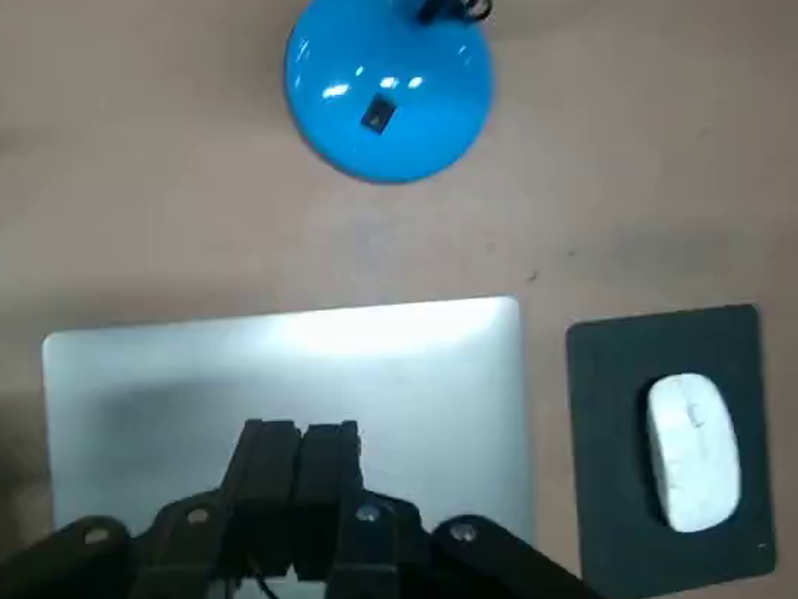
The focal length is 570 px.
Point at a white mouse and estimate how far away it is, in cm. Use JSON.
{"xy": [692, 440], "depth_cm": 39.0}
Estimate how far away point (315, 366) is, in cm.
36.5
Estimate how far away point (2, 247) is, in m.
0.335
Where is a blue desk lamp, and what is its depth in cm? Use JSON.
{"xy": [388, 79], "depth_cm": 36.4}
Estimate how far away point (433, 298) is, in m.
0.381
